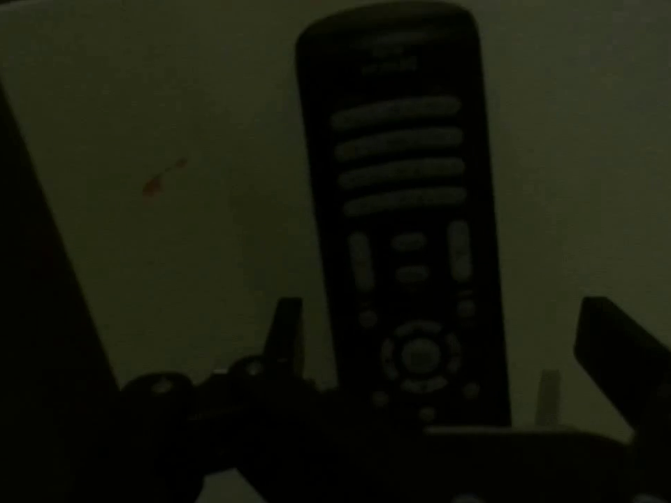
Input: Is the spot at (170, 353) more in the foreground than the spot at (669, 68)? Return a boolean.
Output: false
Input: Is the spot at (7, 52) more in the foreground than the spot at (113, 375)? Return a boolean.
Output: true
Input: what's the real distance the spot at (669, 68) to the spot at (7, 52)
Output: 203 millimetres
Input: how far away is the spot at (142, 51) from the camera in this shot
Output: 160 millimetres
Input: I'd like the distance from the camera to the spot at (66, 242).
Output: 179 millimetres
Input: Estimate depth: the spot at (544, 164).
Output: 164 millimetres
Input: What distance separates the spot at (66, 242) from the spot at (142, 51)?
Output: 70 millimetres
